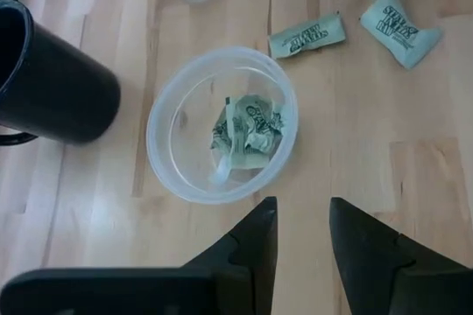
The separation between the fingertips and the black cup at (44, 83) measures 0.230m.
